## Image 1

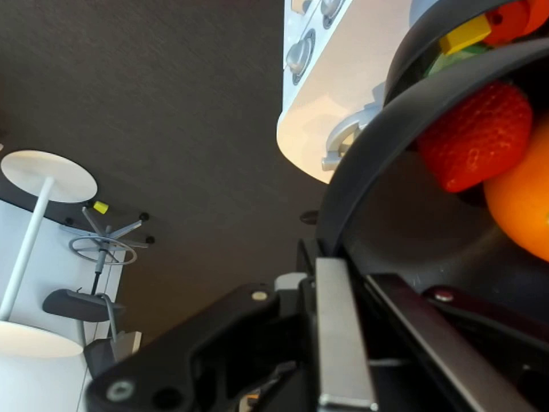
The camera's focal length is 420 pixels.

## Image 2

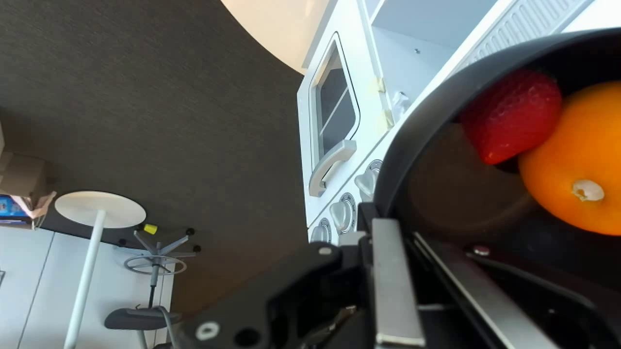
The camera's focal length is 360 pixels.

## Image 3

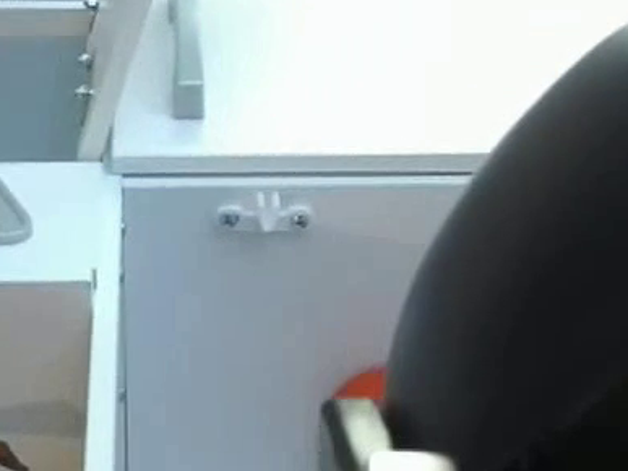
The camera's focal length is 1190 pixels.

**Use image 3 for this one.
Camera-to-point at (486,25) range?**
0.62 meters.

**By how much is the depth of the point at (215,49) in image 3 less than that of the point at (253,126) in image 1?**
1.61 meters.

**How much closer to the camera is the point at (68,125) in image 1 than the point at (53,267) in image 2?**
0.50 meters.

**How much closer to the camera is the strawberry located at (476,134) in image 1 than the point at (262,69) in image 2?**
1.47 meters.

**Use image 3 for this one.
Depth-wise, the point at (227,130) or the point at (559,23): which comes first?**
The point at (227,130).

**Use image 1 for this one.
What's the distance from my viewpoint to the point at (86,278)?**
3.09 meters.

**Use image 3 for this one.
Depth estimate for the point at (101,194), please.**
0.47 meters.

